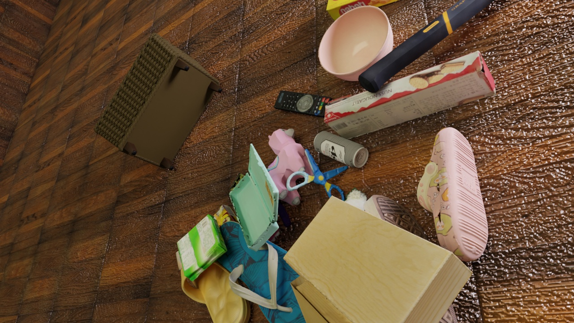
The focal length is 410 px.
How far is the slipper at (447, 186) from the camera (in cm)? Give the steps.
Edge pixels: (440, 130), (467, 261)
Actual size parallel to the image plane ≈ 19.3 cm
Size in pixels = √((467 − 440)² + (261 − 130)²) = 134 px
Distance = focal length × actual size ÷ size in pixels = 410 × 19.3 ÷ 134 = 59.1 cm
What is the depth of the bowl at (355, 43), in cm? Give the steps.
Edge pixels: (324, 69), (386, 14)
Actual size parallel to the image plane ≈ 16.1 cm
Size in pixels = √((386 − 324)² + (69 − 14)²) = 83 px
Distance = focal length × actual size ÷ size in pixels = 410 × 16.1 ÷ 83 = 79.5 cm
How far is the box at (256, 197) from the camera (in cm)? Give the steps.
Edge pixels: (250, 144), (256, 250)
Actual size parallel to the image plane ≈ 20.4 cm
Size in pixels = √((256 − 250)² + (250 − 144)²) = 106 px
Distance = focal length × actual size ÷ size in pixels = 410 × 20.4 ÷ 106 = 78.9 cm
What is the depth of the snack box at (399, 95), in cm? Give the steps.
Edge pixels: (327, 125), (489, 71)
Actual size parallel to the image plane ≈ 29.1 cm
Size in pixels = √((489 − 327)² + (125 − 71)²) = 171 px
Distance = focal length × actual size ÷ size in pixels = 410 × 29.1 ÷ 171 = 69.8 cm
